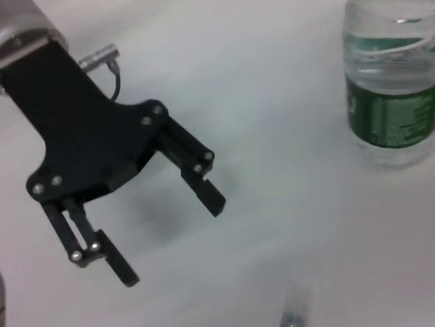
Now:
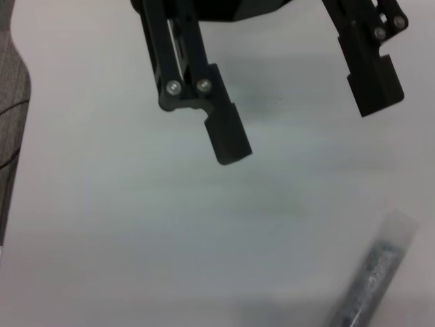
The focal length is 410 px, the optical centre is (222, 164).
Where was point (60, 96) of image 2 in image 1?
[29, 282]
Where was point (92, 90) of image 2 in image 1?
[52, 269]
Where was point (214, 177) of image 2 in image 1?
[154, 303]
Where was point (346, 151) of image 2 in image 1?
[244, 246]
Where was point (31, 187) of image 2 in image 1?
out of view
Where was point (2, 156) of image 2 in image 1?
out of view
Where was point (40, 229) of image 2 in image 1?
out of view
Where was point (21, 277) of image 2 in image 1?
out of view
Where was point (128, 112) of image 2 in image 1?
[81, 276]
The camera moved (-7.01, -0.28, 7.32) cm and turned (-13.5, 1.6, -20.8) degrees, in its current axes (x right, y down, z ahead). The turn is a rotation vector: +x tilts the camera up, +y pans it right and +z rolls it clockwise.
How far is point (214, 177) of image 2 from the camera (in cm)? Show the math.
Same point in image 1: (154, 303)
Lens distortion: small
Without the rotation = (154, 303) rotated by (13.5, -1.6, 20.8) degrees = (119, 171)
Shift in x = 119 − 214 = -95 px
Pixels from centre = 119 − 222 = -103 px
Depth = (focal length × move right − pixels from centre × move ahead) / shift = (410 × (-7.01) − (-103) × 7.32) / (-95) = (-2874.1 − (-753.96)) / (-95) = -2120.14 / (-95) = 22.3 cm
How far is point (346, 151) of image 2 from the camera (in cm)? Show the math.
Same point in image 1: (244, 246)
Lens distortion: small
Without the rotation = (244, 246) rotated by (13.5, -1.6, 20.8) degrees = (220, 151)
Shift in x = 220 − 346 = -126 px
Pixels from centre = 220 − 222 = -2 px
Depth = (focal length × move right − pixels from centre × move ahead) / shift = (410 × (-7.01) − (-2) × 7.32) / (-126) = (-2874.1 − (-14.64)) / (-126) = -2859.46 / (-126) = 22.7 cm
